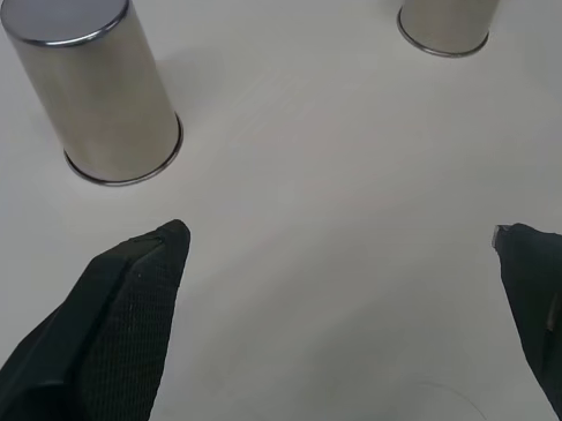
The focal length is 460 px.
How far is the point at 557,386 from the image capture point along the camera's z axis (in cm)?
7.4

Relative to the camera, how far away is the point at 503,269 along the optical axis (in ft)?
0.310

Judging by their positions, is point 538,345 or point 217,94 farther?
point 217,94

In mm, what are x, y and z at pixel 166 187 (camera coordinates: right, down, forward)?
(-56, -12, 228)

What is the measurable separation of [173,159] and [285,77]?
0.081 metres

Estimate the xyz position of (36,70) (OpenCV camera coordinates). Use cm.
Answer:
(-9.6, -5.5, 18.1)

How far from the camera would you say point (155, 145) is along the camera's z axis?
0.224 m

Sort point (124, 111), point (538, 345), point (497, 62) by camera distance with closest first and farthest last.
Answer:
point (538, 345), point (124, 111), point (497, 62)

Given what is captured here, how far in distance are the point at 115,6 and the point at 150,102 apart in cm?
4.4

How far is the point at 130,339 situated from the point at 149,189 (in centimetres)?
16.3

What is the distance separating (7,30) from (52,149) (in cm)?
7.7

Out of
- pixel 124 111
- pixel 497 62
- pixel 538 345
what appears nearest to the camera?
pixel 538 345

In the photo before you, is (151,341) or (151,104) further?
(151,104)

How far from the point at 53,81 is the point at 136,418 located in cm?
15.3

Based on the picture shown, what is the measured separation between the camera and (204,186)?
227 millimetres

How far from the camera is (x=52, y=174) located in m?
0.231

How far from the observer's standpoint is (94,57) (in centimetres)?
17.6

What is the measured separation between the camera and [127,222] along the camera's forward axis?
0.219m

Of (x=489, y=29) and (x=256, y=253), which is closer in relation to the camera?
(x=256, y=253)

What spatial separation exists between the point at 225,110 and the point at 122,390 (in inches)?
7.82

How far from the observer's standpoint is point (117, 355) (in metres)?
0.067

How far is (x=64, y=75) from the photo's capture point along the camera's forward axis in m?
0.180

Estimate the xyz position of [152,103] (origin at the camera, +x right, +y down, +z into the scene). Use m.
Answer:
(-0.059, -0.049, 0.211)
